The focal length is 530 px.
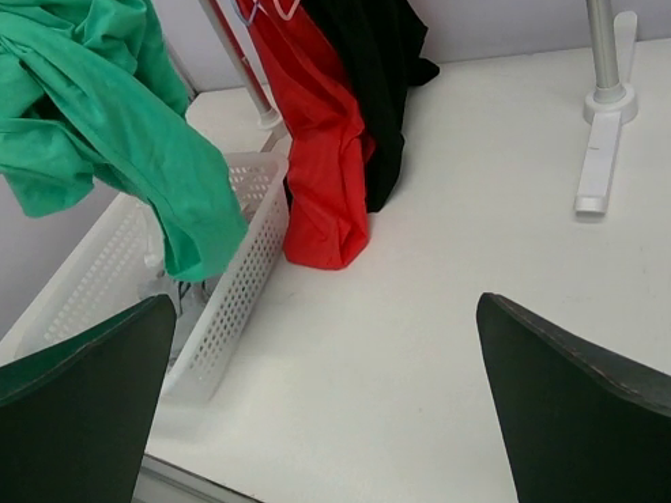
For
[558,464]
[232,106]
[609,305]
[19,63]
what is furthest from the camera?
[232,106]

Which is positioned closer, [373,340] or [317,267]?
[373,340]

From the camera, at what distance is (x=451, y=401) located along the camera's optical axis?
1.634 ft

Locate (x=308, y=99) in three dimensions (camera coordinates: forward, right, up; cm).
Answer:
(66.0, -3.4, 19.0)

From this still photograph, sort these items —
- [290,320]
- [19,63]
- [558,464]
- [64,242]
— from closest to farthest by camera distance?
[558,464] → [19,63] → [290,320] → [64,242]

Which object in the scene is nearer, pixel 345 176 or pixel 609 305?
pixel 609 305

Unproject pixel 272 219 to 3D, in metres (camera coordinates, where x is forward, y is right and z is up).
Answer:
(0.663, -0.078, 0.040)

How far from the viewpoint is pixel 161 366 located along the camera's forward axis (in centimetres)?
14.0

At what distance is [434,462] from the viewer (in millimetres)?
468

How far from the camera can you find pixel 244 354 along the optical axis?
630 millimetres

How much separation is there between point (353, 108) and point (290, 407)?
1.226ft

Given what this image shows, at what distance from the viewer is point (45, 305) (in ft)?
2.194

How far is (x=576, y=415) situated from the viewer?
9.3 centimetres

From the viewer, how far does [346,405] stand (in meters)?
0.536

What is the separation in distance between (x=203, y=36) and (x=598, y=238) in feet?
2.811

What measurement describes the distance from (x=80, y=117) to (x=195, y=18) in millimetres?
747

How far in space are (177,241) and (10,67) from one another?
0.189 meters

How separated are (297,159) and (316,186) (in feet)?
0.187

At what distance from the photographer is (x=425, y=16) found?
852mm

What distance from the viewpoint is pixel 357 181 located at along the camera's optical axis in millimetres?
671

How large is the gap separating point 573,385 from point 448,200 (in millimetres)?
592

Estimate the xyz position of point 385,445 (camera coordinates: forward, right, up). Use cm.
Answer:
(49.5, 4.7, -18.0)

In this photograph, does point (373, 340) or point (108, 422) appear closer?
point (108, 422)
